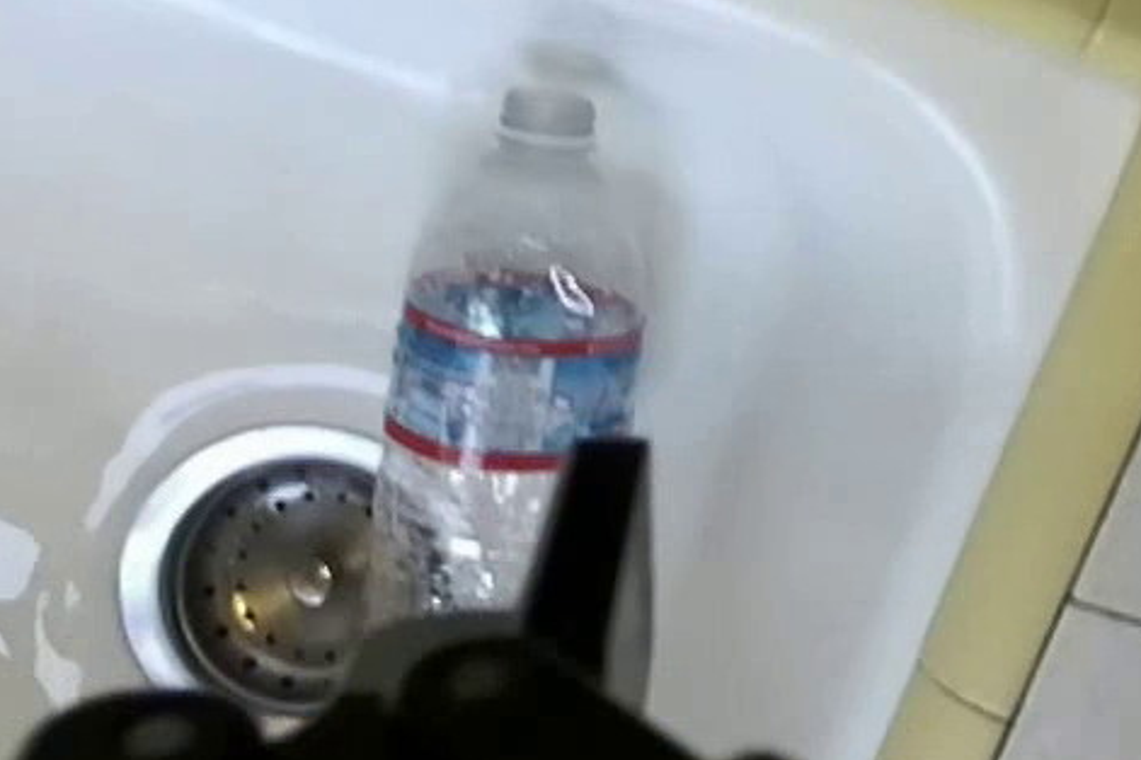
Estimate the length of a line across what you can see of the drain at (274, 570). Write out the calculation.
Real size ≈ 7.7 cm
Endpoints: (119, 560), (366, 576)
Size in the image = √((366 − 119)² + (576 − 560)²) = 248 px
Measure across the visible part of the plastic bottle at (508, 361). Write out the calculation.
Real size ≈ 6.7 cm
Endpoints: (398, 344), (633, 381)
Size in the image = √((633 − 398)² + (381 − 344)²) = 238 px
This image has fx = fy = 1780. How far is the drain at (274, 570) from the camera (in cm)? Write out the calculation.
Distance = focal length × real size ÷ size in the image = 1780 × 7.7 ÷ 248 = 55.3 cm
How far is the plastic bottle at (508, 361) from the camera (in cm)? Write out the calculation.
Distance = focal length × real size ÷ size in the image = 1780 × 6.7 ÷ 238 = 50.1 cm
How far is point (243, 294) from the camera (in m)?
0.547
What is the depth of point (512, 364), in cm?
49.0
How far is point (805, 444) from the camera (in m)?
0.492
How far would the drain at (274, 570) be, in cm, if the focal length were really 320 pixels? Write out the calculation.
Distance = focal length × real size ÷ size in the image = 320 × 7.7 ÷ 248 = 9.9 cm
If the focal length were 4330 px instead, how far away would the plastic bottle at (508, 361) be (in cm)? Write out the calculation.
Distance = focal length × real size ÷ size in the image = 4330 × 6.7 ÷ 238 = 121.9 cm
